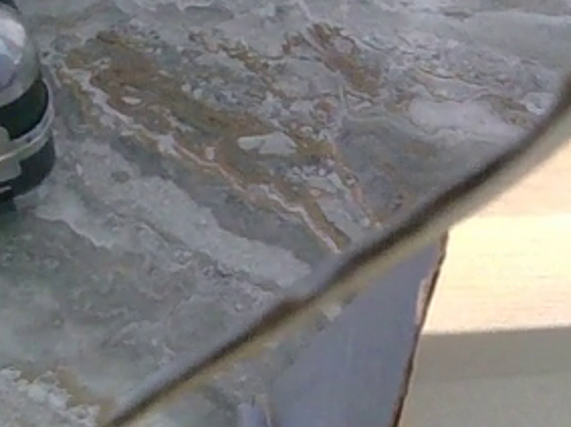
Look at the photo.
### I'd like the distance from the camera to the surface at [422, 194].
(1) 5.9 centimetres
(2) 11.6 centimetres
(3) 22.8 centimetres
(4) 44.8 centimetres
3

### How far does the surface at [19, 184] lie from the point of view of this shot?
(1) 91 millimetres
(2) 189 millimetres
2

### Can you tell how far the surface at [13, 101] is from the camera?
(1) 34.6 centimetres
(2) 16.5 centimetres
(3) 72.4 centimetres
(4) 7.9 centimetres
2

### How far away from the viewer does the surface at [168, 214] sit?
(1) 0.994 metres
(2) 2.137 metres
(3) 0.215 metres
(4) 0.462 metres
3

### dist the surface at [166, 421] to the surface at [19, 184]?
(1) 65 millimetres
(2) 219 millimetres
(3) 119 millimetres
1

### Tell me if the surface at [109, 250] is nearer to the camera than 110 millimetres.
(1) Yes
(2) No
2

